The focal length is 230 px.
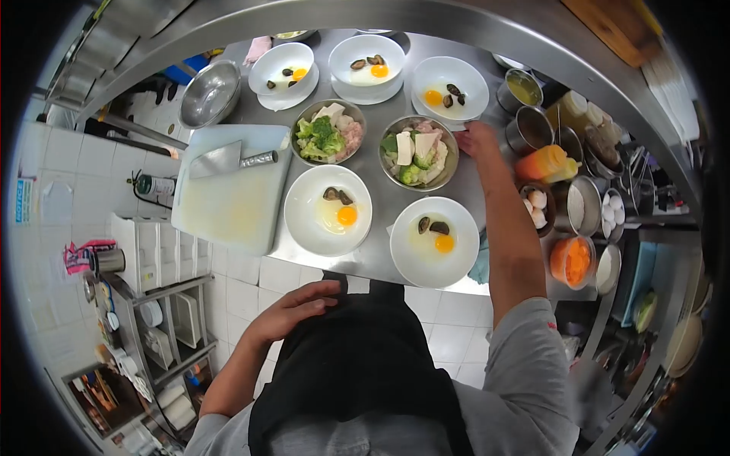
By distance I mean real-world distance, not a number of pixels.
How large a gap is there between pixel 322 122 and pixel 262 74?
29.5 cm

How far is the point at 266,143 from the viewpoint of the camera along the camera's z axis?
0.536 m

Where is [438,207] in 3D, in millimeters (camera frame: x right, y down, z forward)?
(169, -34, 505)

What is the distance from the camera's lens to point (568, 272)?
421 mm

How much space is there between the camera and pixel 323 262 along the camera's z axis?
1.873 ft

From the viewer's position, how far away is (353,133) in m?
0.497

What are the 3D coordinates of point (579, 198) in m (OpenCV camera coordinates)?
(0.610, -0.069, 0.445)

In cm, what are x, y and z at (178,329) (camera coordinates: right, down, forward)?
(-135.3, 78.2, 117.1)

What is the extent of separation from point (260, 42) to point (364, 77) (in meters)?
0.424

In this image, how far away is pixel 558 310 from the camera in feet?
2.291

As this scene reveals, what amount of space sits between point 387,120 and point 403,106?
60mm

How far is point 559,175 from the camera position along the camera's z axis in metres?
0.380

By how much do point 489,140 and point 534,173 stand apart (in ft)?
0.506

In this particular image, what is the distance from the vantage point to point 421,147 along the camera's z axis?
0.440 m

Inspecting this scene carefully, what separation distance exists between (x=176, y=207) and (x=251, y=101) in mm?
404

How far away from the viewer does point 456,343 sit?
1.271m

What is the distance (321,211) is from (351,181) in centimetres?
9.9

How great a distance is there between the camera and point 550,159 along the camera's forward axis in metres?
0.352
